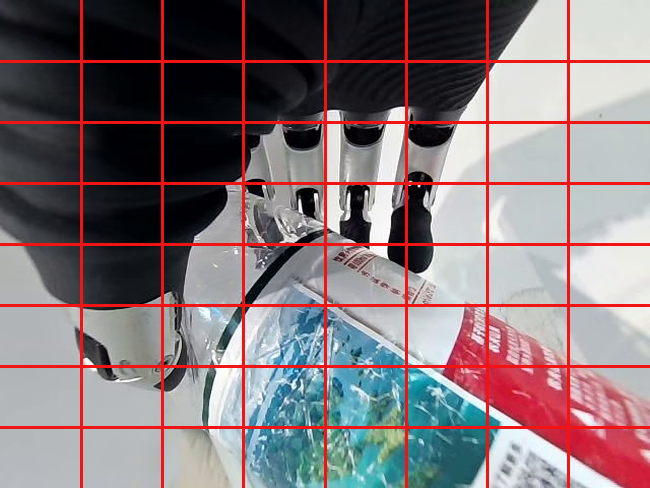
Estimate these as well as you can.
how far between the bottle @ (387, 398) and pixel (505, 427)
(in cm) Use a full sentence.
In the real scene, the bottle @ (387, 398) and pixel (505, 427) are separated by 2.7 centimeters, point to point.
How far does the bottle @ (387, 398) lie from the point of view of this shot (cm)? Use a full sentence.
By my estimate, the bottle @ (387, 398) is 7.7 centimeters from the camera.
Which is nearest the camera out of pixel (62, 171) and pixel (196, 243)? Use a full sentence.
Of pixel (196, 243) and pixel (62, 171), the one nearer the lens is pixel (62, 171).
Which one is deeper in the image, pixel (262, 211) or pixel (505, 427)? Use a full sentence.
Out of pixel (505, 427) and pixel (262, 211), the one further from the camera is pixel (262, 211).
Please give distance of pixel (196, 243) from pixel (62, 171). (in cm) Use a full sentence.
A string stretched from pixel (196, 243) to pixel (62, 171) would measure 4.7 centimeters.
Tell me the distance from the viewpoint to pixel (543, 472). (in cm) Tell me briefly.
Pixel (543, 472) lies at roughly 6.2 centimeters from the camera.
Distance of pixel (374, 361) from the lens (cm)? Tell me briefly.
Pixel (374, 361) sits 8.1 centimeters from the camera.
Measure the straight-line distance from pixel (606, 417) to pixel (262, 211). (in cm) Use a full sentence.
A straight line from pixel (606, 417) to pixel (262, 211) would be 10.2 centimeters long.
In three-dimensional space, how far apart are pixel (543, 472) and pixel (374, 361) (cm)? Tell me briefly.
The distance separating pixel (543, 472) and pixel (374, 361) is roughly 4.0 centimeters.
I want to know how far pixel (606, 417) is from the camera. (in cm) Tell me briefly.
The camera is separated from pixel (606, 417) by 6.9 centimeters.
